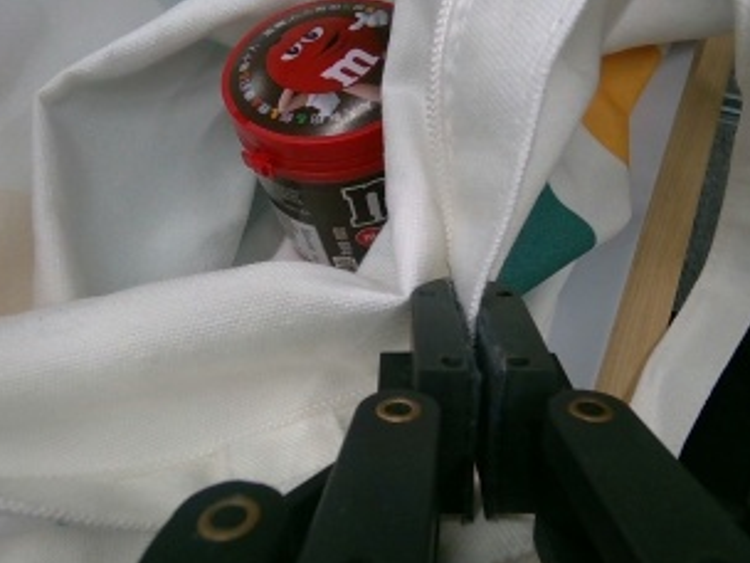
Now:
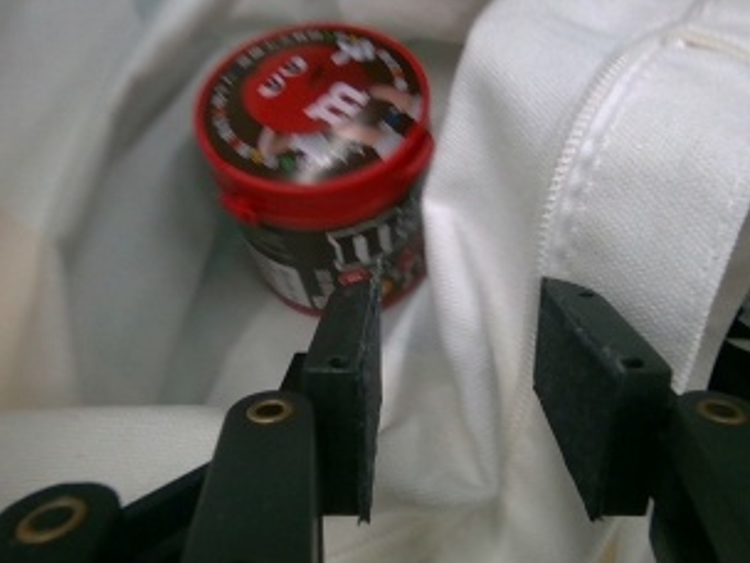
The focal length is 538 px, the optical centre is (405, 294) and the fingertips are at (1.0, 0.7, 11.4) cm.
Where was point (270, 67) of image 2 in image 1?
[293, 37]
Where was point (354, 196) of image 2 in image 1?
[363, 150]
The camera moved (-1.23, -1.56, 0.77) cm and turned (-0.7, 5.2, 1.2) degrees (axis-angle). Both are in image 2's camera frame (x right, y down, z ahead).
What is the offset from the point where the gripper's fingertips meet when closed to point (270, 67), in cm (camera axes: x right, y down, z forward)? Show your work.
In image 1: (293, 37)
Lens distortion: small
Without the rotation = (293, 37) rotated by (0.7, -5.2, -1.2) degrees = (234, 26)
Disparity in y = 26 - 67 = -41 px
Pixels from centre = 26 - 294 = -268 px
Depth = (focal length * move down - pixels from centre * move ahead) / disparity = (538 * (-1.56) - (-268) * 0.77) / (-41) = (-839.28 - (-206.36)) / (-41) = -632.92 / (-41) = 15.4 cm
Right of the camera = (x - centre x) * depth / focal length = (270 - 405) * 15.4 / 538 = -3.9 cm
Down from the camera = (y - centre y) * depth / focal length = (67 - 294) * 15.4 / 538 = -6.5 cm
Offset = (right, down, depth) - fingertips = (-3.9, -6.5, 15.4) - (1.0, 0.7, 11.4) = (-4.9, -7.2, 4.0) cm
Is that point where the fingertips would close? no
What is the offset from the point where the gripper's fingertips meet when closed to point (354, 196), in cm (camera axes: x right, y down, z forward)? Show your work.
In image 1: (363, 150)
Lens distortion: small
Without the rotation = (363, 150) rotated by (0.7, -5.2, -1.2) degrees = (310, 143)
Disparity in y = 143 - 196 = -53 px
Pixels from centre = 143 - 294 = -151 px
Depth = (focal length * move down - pixels from centre * move ahead) / disparity = (538 * (-1.56) - (-151) * 0.77) / (-53) = (-839.28 - (-116.27)) / (-53) = -723.01 / (-53) = 13.6 cm
Right of the camera = (x - centre x) * depth / focal length = (354 - 405) * 13.6 / 538 = -1.3 cm
Down from the camera = (y - centre y) * depth / focal length = (196 - 294) * 13.6 / 538 = -2.5 cm
Offset = (right, down, depth) - fingertips = (-1.3, -2.5, 13.6) - (1.0, 0.7, 11.4) = (-2.3, -3.2, 2.2) cm
Is that point where the fingertips would close? no
